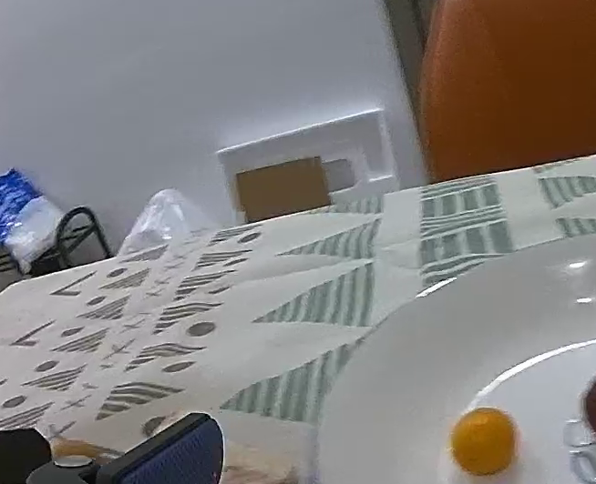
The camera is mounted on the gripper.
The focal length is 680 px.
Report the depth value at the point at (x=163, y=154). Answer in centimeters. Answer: 190 centimeters
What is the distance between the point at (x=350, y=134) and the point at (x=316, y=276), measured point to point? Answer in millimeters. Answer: 1339 millimeters
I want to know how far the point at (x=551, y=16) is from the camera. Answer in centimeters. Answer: 68 centimeters
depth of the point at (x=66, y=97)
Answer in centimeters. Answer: 190 centimeters
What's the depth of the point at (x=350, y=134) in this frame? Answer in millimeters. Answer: 1729 millimeters
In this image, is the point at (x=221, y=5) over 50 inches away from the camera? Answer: Yep
